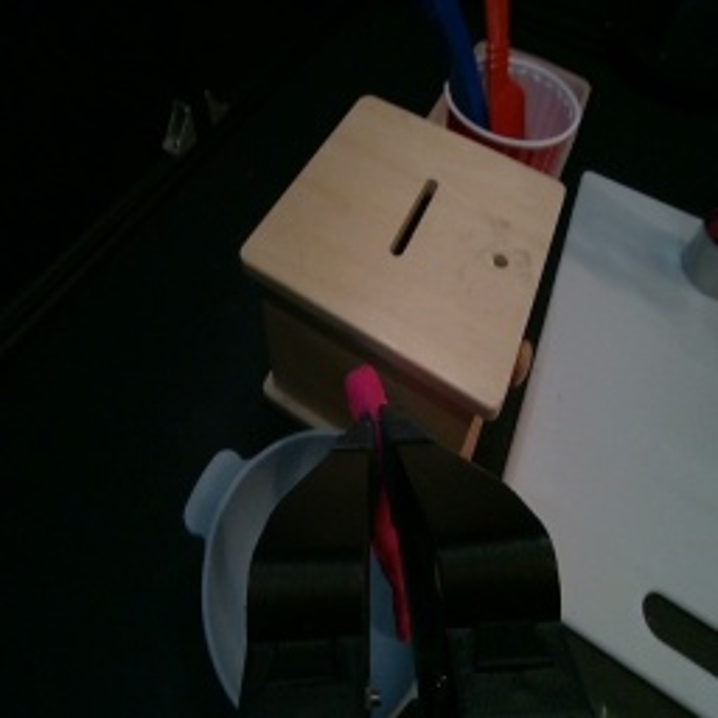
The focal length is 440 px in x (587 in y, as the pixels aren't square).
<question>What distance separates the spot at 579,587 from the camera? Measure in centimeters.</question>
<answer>about 25.4 cm</answer>
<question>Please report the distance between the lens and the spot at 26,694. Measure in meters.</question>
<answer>about 0.234 m</answer>
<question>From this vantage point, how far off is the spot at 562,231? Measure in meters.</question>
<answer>about 0.402 m</answer>
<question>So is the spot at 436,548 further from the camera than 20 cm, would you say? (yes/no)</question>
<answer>no</answer>
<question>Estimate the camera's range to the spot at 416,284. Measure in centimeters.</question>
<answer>about 22.8 cm</answer>
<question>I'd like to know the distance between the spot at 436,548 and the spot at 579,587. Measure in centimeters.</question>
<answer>about 22.7 cm</answer>
